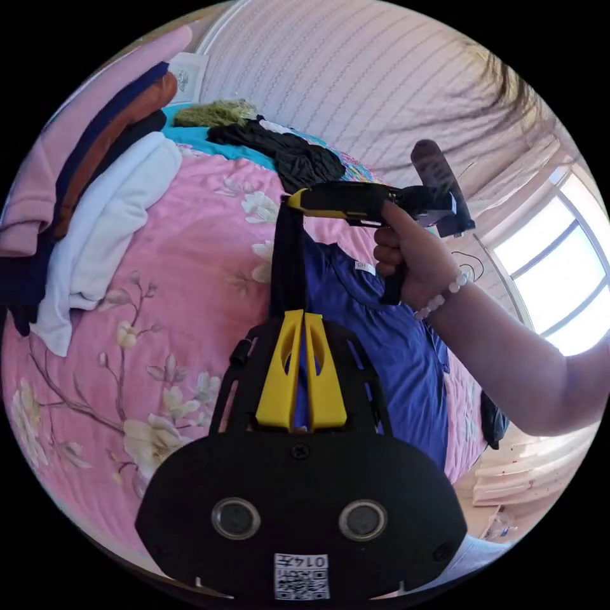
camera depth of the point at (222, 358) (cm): 17.5
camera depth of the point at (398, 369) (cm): 29.1
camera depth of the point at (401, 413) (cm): 24.9
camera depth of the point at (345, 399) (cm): 6.7
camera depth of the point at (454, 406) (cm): 33.6
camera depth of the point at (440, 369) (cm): 35.6
